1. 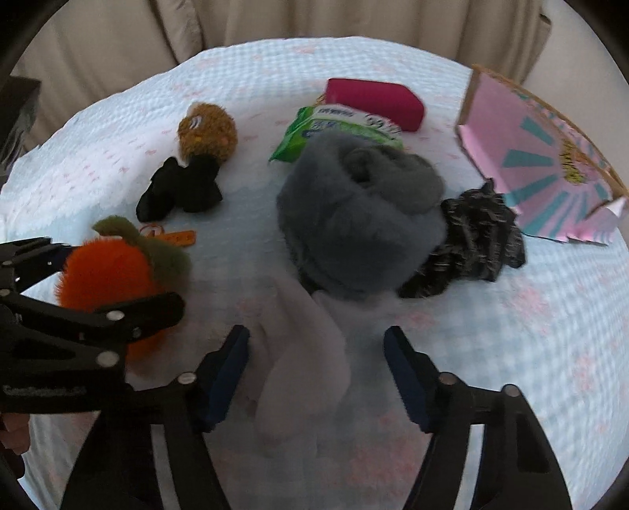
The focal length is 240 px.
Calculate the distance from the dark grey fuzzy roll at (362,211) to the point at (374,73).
About 0.371 meters.
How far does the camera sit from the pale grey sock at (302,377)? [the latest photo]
About 0.106 meters.
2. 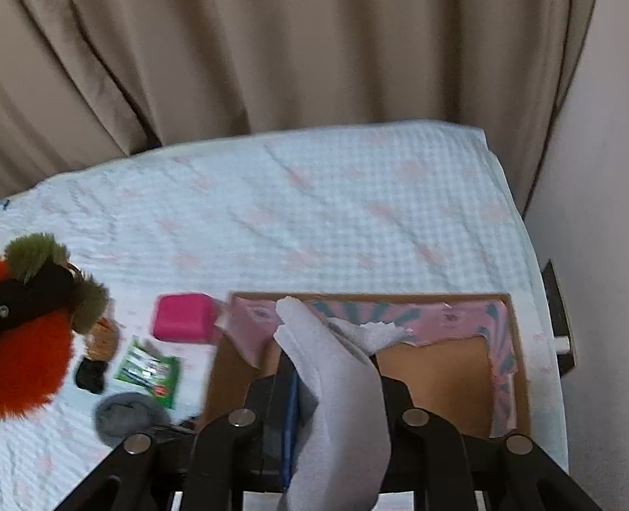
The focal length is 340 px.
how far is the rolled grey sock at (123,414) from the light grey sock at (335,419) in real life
About 0.398 meters.
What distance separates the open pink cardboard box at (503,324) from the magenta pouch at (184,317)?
About 0.390 meters.
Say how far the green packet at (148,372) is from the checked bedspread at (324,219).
About 0.347 meters.
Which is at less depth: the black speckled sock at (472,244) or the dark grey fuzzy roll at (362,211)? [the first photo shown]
The dark grey fuzzy roll.
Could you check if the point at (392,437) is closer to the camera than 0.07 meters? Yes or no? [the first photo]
No.
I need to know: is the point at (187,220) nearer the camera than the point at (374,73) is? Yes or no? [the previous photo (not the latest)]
Yes.
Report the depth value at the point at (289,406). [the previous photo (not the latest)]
About 0.101 meters.
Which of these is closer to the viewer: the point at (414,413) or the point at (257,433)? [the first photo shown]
The point at (414,413).
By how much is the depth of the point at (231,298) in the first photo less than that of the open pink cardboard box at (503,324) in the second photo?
0.183 meters.
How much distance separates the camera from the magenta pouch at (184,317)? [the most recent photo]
About 0.434 meters.
